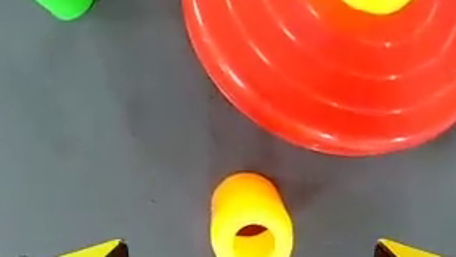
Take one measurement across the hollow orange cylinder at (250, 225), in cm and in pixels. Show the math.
Physical size ≈ 2.5 cm
Edge pixels: (211, 225), (291, 225)
Size in pixels = 291 - 211 = 80 px
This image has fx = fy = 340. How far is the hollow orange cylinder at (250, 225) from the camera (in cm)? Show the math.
Distance from the camera = focal length * physical size / size in pixels = 340 * 2.5 / 80 = 10.6 cm
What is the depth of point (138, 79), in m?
0.152
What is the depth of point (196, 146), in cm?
15.3
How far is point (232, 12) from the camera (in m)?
0.130
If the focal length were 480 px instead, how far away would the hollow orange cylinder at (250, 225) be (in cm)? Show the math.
Distance from the camera = focal length * physical size / size in pixels = 480 * 2.5 / 80 = 15.0 cm
